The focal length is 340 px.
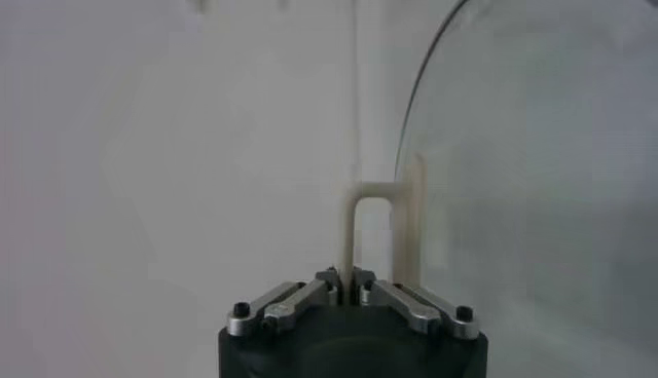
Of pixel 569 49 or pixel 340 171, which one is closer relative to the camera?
pixel 569 49

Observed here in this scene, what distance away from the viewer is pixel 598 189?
14.9cm

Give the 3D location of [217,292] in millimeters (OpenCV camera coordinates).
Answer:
(-186, 167, 554)

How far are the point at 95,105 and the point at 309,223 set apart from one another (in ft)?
1.273

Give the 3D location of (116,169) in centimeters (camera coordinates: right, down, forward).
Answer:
(-34.1, -3.3, 53.4)

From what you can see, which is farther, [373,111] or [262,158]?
[262,158]

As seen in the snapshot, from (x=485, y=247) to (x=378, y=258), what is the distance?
25.3 centimetres

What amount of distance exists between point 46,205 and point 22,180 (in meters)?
0.053

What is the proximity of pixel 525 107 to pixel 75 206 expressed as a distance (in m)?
0.623

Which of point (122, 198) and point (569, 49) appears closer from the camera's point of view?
point (569, 49)

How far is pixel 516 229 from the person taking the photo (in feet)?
0.657

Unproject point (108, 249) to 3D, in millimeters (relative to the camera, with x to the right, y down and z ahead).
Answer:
(-357, 94, 538)

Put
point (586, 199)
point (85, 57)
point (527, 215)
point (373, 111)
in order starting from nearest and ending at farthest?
point (586, 199), point (527, 215), point (373, 111), point (85, 57)

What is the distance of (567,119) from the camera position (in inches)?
6.39

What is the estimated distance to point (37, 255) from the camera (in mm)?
529

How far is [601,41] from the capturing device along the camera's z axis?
143mm

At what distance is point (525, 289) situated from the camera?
0.640 ft

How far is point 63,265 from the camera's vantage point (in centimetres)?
53.3

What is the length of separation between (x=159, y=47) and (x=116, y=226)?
29.3 centimetres

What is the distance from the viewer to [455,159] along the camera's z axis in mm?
264

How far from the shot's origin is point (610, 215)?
0.472 feet

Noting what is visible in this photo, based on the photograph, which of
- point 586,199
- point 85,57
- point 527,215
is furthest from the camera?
point 85,57
